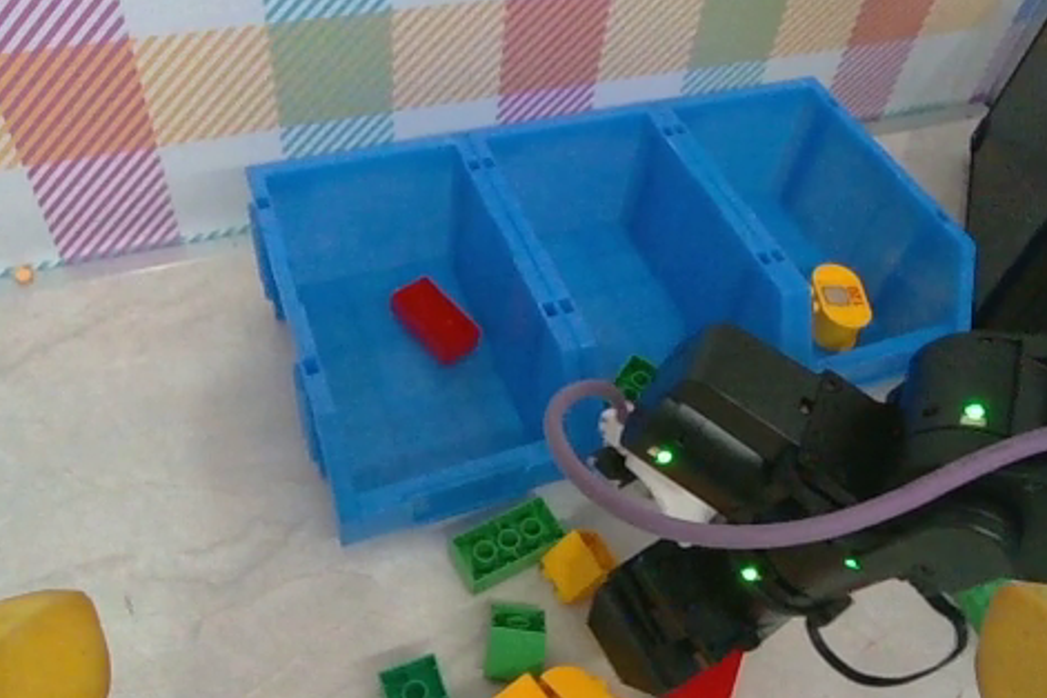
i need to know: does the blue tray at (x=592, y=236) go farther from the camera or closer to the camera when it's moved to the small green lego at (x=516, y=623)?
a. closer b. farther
a. closer
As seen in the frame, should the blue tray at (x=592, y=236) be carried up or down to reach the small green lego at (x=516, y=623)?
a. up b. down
b. down
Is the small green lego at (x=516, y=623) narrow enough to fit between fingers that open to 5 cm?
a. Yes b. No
a. Yes
